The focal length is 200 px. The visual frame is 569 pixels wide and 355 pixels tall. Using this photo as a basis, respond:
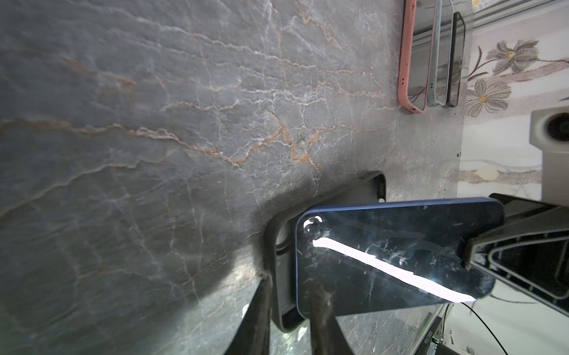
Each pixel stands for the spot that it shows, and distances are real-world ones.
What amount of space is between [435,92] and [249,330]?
36.7 centimetres

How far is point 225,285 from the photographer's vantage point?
104 millimetres

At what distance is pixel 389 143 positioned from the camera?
0.226 meters

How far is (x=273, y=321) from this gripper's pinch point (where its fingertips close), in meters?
0.044

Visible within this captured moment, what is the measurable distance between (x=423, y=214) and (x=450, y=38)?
14.36 inches

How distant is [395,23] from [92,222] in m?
0.289

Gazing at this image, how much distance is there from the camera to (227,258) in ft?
0.340

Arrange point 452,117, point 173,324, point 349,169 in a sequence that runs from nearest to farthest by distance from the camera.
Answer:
point 173,324 → point 349,169 → point 452,117

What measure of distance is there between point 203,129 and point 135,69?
3.0cm

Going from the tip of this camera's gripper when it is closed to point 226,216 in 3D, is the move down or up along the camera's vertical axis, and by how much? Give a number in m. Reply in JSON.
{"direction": "up", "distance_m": 0.031}

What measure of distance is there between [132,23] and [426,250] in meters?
0.191

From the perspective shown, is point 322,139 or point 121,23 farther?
point 322,139

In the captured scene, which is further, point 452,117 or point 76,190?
point 452,117

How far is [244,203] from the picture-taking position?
0.108 metres

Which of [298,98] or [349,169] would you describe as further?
[349,169]

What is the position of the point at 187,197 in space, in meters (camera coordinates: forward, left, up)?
(0.089, 0.046, -0.009)

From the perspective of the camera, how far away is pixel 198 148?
90 mm

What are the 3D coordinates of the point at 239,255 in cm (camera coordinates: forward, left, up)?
(10.8, 2.8, -4.1)

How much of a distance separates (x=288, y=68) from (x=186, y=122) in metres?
0.069

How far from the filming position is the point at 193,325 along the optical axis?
0.310 ft

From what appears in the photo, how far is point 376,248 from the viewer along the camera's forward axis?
0.129m

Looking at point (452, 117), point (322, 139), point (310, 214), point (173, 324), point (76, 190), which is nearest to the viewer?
point (76, 190)

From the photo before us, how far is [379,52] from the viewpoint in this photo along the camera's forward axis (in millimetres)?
195

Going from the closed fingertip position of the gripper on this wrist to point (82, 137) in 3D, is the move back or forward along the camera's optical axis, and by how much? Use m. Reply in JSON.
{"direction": "back", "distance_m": 0.028}

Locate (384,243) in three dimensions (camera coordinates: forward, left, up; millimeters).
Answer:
(130, -61, -41)

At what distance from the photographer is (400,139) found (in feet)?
0.816

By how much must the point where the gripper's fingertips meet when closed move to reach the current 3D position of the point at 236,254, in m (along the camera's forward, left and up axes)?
(0.013, 0.029, 0.011)
